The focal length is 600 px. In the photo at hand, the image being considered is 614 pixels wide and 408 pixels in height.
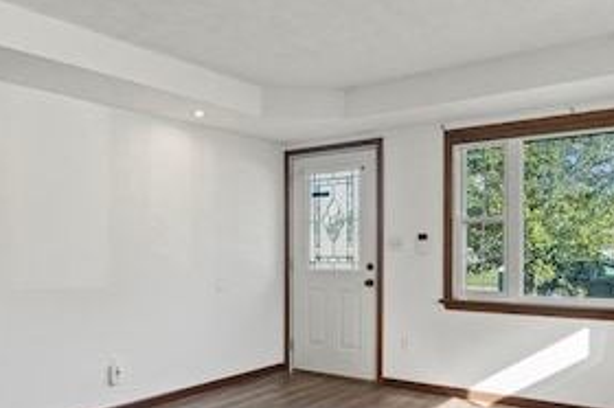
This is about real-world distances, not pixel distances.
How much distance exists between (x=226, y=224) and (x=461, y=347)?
2.40 meters

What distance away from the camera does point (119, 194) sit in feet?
15.1

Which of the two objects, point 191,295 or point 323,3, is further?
point 191,295

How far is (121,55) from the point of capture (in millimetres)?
3890

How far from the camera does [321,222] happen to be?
6.16m

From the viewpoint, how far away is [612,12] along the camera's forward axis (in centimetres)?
360

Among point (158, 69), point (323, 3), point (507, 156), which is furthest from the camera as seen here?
point (507, 156)

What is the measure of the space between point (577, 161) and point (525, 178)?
41cm

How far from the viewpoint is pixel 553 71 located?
13.8 feet

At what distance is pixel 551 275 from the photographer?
15.9ft

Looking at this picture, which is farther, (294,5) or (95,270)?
(95,270)

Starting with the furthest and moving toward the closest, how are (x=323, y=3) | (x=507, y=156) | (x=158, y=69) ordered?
(x=507, y=156) > (x=158, y=69) > (x=323, y=3)

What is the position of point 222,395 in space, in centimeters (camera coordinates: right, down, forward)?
(-76, 171, 510)

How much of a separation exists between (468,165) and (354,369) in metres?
2.20

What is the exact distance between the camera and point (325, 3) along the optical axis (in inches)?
133

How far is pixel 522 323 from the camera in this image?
4864 mm

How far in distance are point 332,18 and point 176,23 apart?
92cm

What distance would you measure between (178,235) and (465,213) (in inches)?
99.0

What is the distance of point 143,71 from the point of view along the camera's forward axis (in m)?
4.04

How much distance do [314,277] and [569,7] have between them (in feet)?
11.4

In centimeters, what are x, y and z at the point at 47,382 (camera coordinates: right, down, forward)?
(-183, 126, 398)

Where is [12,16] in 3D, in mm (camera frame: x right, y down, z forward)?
(-1619, -1012, 3266)

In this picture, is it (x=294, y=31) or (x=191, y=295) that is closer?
(x=294, y=31)
